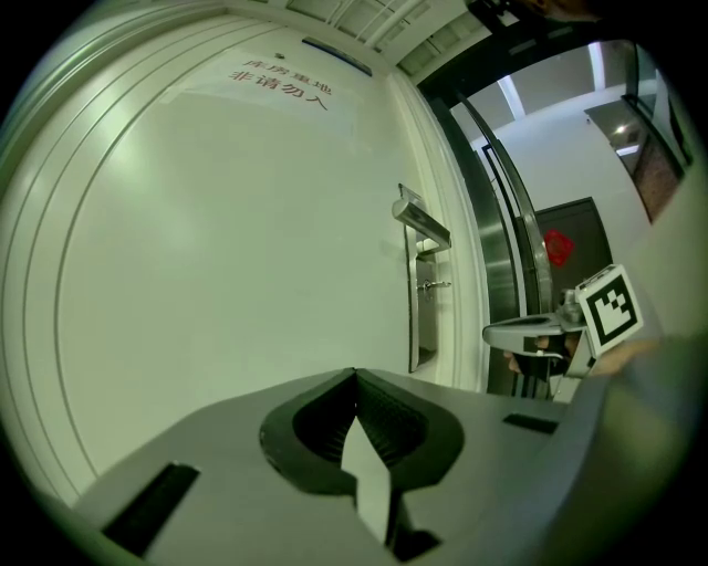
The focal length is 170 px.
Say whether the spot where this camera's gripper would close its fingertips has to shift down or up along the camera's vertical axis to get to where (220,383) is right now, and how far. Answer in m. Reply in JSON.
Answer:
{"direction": "down", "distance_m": 0.032}

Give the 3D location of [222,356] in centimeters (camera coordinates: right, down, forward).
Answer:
(-11.5, 6.2, 11.3)

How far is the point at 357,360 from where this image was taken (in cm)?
18.7

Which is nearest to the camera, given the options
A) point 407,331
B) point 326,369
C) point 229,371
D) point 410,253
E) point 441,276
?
point 229,371

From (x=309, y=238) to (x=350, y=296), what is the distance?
0.081 metres

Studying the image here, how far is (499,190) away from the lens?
107.9cm

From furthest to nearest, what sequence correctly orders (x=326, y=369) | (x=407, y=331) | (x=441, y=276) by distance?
1. (x=441, y=276)
2. (x=407, y=331)
3. (x=326, y=369)

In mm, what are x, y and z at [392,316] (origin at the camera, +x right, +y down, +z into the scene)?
(49, 46, 229)

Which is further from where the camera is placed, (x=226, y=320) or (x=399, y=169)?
(x=399, y=169)

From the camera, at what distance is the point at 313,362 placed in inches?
6.22

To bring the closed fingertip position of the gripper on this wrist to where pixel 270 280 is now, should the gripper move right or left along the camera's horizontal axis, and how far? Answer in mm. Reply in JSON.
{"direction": "left", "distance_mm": 90}

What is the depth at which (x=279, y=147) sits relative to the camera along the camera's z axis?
16.6 centimetres

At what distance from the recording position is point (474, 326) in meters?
0.298

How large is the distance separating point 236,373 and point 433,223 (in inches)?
10.50

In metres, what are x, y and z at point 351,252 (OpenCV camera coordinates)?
(-0.008, -0.040, 0.205)

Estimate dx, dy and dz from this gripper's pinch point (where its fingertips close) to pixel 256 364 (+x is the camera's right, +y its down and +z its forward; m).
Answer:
(-0.099, 0.019, 0.018)

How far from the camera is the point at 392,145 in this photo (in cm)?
31.4

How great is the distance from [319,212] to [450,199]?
0.325 metres

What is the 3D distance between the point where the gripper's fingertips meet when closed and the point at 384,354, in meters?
0.113

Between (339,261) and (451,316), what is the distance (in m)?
0.233

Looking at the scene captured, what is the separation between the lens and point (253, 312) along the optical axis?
0.135 m

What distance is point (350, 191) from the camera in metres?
0.219

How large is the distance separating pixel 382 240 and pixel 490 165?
1863 mm

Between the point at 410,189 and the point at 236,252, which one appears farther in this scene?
the point at 410,189

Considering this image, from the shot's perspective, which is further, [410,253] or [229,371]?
[410,253]

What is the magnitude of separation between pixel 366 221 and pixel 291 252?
0.388 ft

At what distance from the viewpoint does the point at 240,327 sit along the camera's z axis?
126 millimetres
